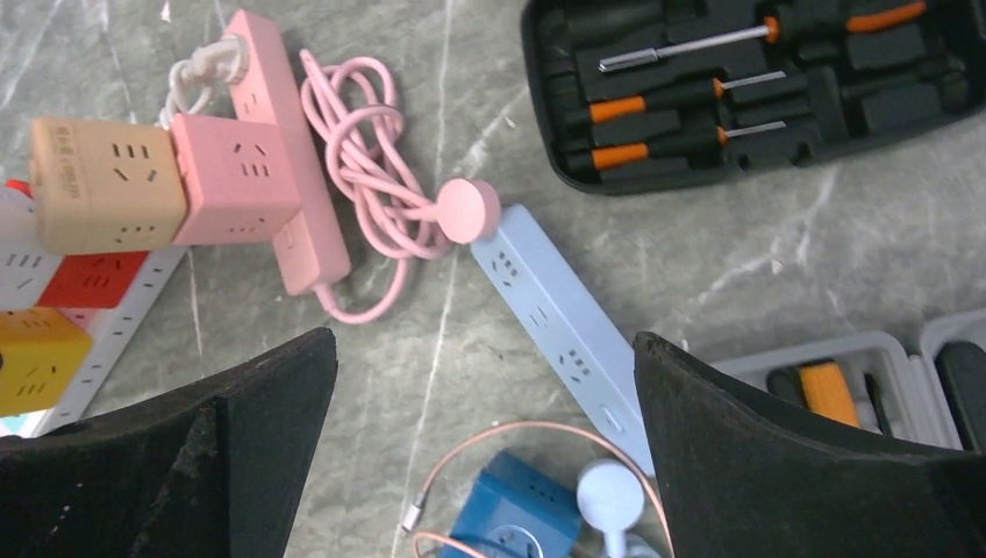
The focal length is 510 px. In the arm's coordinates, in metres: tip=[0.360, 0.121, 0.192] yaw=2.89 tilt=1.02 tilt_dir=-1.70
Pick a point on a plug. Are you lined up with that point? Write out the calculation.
Plug: pixel (611, 491)
Where the gripper would land if it went straight down: (547, 342)
Error right in the picture ≈ 0.035 m
Error up in the picture ≈ -0.082 m
Picture right, in the arm's axes = (cos(yaw), sin(yaw)) = (cos(2.89), sin(2.89)) = (-0.969, 0.249)
Picture up, in the arm's axes = (-sin(yaw), cos(yaw)) = (-0.249, -0.969)
Move = error right * picture right + error up * picture up = 0.035 * (-0.969, 0.249) + (-0.082) * (-0.249, -0.969) = (-0.013, 0.088) m
Goal = tip + move = (0.360, 0.121) + (-0.013, 0.088) = (0.347, 0.209) m
Distance to move = sqrt((-0.013)^2 + 0.088^2) = 0.089 m
Lined up (within 0.02 m)? 0.089 >= 0.02, so no
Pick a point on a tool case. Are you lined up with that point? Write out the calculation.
Tool case: pixel (871, 87)
Where the gripper would land if it went straight down: (547, 342)
Error right in the picture ≈ 0.191 m
Error up in the picture ≈ 0.146 m
Picture right, in the arm's axes = (cos(yaw), sin(yaw)) = (cos(2.89), sin(2.89)) = (-0.969, 0.249)
Picture up, in the arm's axes = (-sin(yaw), cos(yaw)) = (-0.249, -0.969)
Move = error right * picture right + error up * picture up = 0.191 * (-0.969, 0.249) + 0.146 * (-0.249, -0.969) = (-0.221, -0.094) m
Goal = tip + move = (0.360, 0.121) + (-0.221, -0.094) = (0.139, 0.027) m
Distance to move = sqrt((-0.221)^2 + (-0.094)^2) = 0.240 m
Lined up (within 0.02 m)? 0.240 >= 0.02, so no
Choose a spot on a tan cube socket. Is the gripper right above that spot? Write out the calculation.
Tan cube socket: pixel (107, 191)
Where the gripper would land if it went straight down: (547, 342)
Error right in the picture ≈ -0.206 m
Error up in the picture ≈ 0.075 m
Picture right, in the arm's axes = (cos(yaw), sin(yaw)) = (cos(2.89), sin(2.89)) = (-0.969, 0.249)
Picture up, in the arm's axes = (-sin(yaw), cos(yaw)) = (-0.249, -0.969)
Move = error right * picture right + error up * picture up = -0.206 * (-0.969, 0.249) + 0.075 * (-0.249, -0.969) = (0.181, -0.124) m
Goal = tip + move = (0.360, 0.121) + (0.181, -0.124) = (0.541, -0.003) m
Distance to move = sqrt(0.181^2 + (-0.124)^2) = 0.219 m
Lined up (within 0.02 m)? 0.219 >= 0.02, so no
